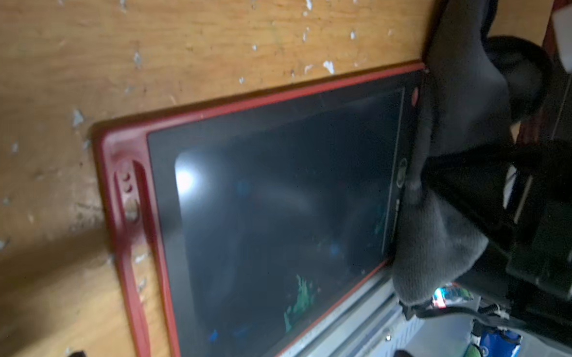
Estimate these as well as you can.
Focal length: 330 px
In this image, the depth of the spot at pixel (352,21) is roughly 6.9 in.
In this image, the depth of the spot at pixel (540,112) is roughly 23.0 in.
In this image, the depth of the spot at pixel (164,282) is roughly 4.7 in.
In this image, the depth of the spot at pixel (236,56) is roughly 4.9 in.
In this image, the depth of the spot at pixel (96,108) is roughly 3.6 in.
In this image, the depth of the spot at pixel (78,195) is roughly 3.6 in.
